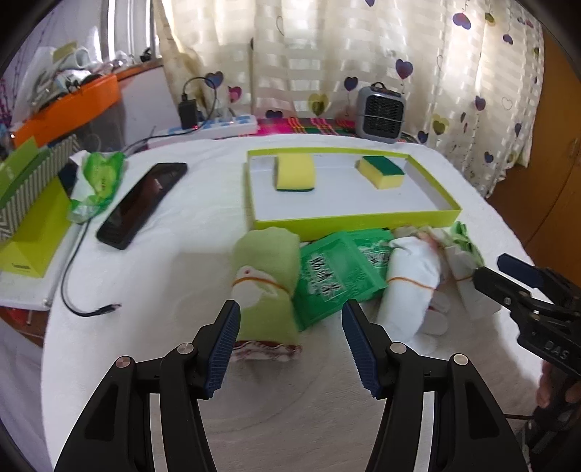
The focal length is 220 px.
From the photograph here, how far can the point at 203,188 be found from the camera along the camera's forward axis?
0.925 ft

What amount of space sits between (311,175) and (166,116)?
0.46 m

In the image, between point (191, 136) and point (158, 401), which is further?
point (191, 136)

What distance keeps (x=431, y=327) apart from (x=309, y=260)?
0.14 metres

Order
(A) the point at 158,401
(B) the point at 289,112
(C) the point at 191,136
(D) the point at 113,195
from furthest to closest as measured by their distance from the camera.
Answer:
(B) the point at 289,112
(C) the point at 191,136
(D) the point at 113,195
(A) the point at 158,401

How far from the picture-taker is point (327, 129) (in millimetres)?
491

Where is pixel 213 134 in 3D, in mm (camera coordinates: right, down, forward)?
(-165, -243, 421)

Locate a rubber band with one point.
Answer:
(263,280)

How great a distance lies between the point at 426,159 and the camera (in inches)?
16.18

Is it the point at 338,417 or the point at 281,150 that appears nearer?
the point at 338,417

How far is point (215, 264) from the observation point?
20.8cm

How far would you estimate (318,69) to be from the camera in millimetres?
428

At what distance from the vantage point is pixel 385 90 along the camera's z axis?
1.249 ft

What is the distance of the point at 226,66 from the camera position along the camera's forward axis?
0.39 m

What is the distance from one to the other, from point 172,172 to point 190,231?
0.393 feet

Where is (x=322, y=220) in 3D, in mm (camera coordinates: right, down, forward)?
(30, -24, 205)

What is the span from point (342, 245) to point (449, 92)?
0.72 m

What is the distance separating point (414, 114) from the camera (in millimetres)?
514
